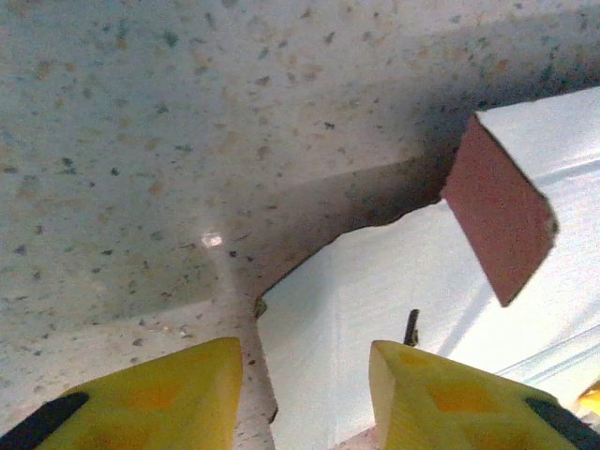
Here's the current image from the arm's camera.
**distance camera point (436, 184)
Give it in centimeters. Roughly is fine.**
11cm

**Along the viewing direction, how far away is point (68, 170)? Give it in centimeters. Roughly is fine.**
7cm

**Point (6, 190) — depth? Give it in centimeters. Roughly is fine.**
7cm

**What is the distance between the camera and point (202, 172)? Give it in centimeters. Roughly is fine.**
8cm

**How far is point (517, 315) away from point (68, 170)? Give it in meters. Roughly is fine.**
0.18m

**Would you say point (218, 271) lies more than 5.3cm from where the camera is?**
Yes

